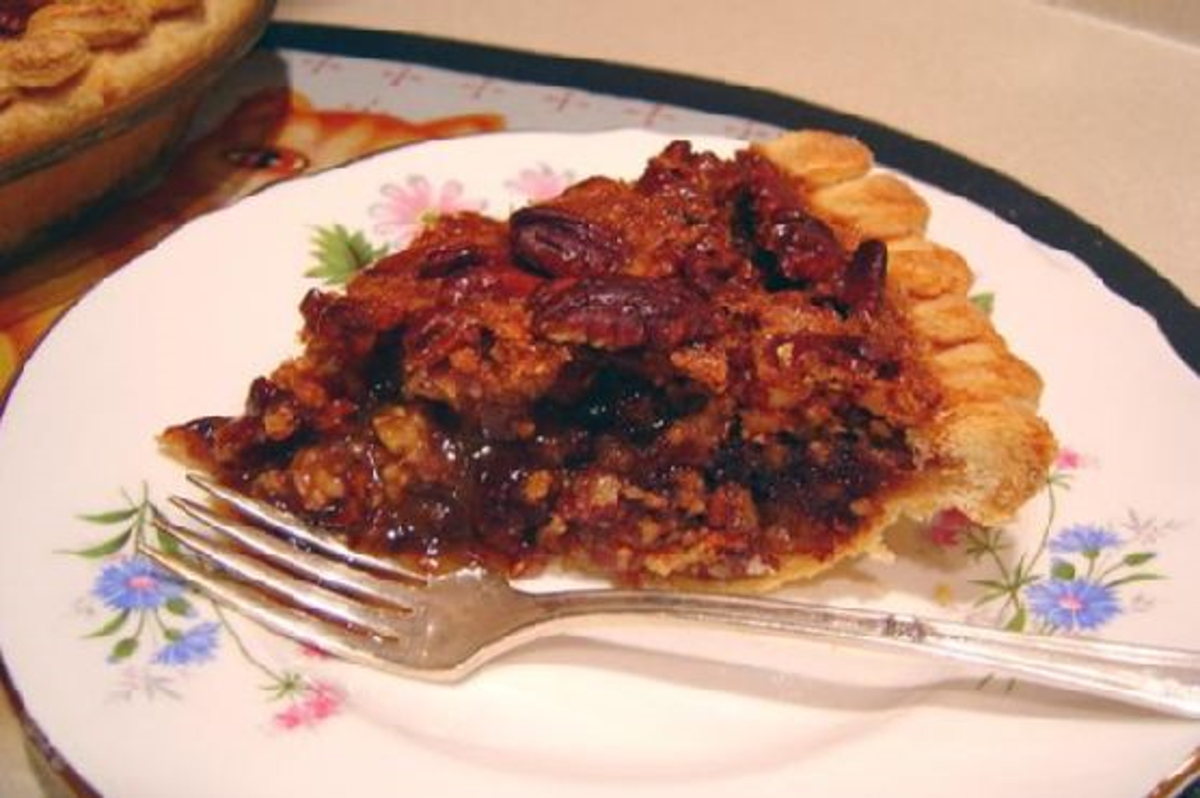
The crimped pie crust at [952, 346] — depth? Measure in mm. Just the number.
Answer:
281
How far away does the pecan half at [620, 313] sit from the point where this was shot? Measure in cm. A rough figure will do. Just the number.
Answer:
27
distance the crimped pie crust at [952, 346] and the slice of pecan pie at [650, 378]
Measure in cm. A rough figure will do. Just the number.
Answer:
4
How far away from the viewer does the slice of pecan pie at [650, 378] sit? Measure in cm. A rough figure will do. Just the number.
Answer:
28
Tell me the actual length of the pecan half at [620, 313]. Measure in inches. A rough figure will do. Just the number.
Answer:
1
